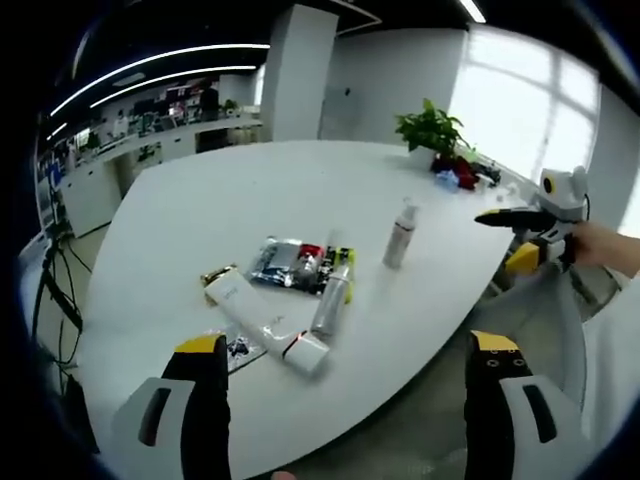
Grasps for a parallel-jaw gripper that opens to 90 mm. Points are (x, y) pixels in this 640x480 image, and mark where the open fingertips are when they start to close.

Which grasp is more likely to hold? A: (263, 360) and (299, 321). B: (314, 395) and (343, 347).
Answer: A

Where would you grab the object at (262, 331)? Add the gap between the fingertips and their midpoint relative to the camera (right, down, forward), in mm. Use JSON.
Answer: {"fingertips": [[240, 335], [276, 304]], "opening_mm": 65, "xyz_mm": [-100, 91, 237]}

